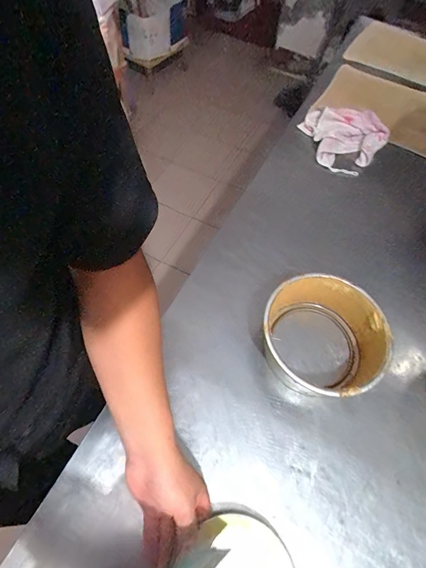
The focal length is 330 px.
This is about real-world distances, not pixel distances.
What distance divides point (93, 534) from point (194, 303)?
1.000ft

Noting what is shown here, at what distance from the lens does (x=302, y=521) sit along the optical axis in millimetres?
375

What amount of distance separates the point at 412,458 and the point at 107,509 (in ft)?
1.245

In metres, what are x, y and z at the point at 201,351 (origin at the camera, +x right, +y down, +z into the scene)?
(-0.016, 0.097, 0.472)

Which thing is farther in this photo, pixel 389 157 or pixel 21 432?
pixel 389 157

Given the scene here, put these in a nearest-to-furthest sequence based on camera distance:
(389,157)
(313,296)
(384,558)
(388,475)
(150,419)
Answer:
(150,419)
(384,558)
(388,475)
(313,296)
(389,157)

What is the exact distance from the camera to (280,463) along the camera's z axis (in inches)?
15.93

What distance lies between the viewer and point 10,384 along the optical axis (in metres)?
0.331

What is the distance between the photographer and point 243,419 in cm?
42.7

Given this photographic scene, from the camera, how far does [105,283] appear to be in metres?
0.323

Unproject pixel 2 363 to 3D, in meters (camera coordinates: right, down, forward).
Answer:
(-0.210, 0.080, 0.327)

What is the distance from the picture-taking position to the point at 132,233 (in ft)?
1.059

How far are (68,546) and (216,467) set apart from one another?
7.00 inches

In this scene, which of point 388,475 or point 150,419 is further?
point 388,475

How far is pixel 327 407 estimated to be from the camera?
0.438m

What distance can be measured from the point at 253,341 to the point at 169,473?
21.6 cm

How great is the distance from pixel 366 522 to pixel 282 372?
189mm

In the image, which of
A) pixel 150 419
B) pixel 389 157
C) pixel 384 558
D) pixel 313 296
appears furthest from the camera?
pixel 389 157

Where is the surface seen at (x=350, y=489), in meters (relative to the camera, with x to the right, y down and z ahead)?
(0.165, 0.246, 0.393)

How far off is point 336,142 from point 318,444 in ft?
1.875

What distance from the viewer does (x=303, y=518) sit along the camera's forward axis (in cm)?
37.7

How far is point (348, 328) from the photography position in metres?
0.490

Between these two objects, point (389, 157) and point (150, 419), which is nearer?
point (150, 419)
